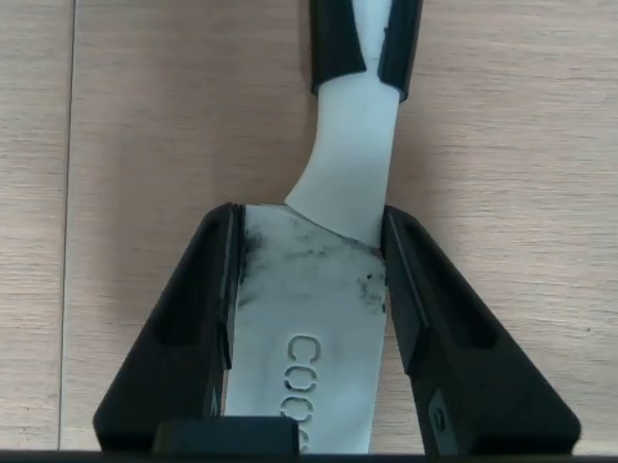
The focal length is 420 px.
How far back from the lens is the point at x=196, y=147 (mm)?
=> 130
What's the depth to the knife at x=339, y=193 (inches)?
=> 4.7
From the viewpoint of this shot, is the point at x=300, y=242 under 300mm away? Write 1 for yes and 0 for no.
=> 1
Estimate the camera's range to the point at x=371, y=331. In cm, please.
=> 11.9
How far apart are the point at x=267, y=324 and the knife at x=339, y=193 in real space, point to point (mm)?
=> 42
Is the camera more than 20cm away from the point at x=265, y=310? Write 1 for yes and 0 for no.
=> 0
